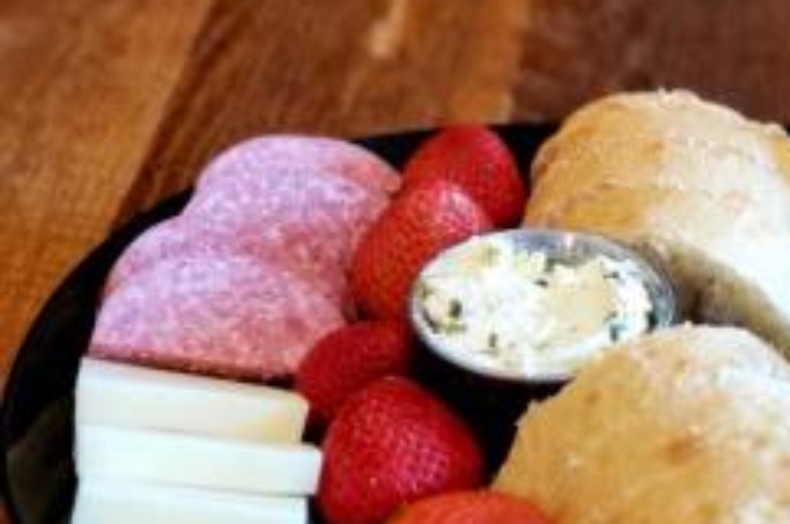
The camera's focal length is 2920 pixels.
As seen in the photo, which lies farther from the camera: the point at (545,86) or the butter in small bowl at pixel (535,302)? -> The point at (545,86).
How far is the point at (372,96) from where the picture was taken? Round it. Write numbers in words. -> Thirty-five inches.
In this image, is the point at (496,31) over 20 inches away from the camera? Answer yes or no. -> Yes.
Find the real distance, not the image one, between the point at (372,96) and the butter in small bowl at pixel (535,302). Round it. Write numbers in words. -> Nine inches.
